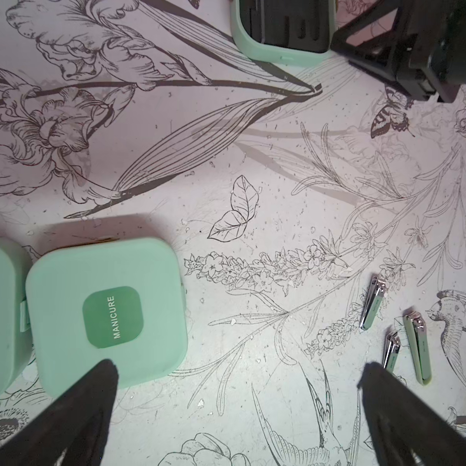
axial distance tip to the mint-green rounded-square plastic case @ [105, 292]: 0.09 metres
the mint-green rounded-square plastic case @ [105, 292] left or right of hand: Left
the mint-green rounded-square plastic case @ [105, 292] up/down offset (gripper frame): 0.04 metres down
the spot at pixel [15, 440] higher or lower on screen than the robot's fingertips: Lower
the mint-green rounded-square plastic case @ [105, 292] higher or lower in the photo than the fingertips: Higher
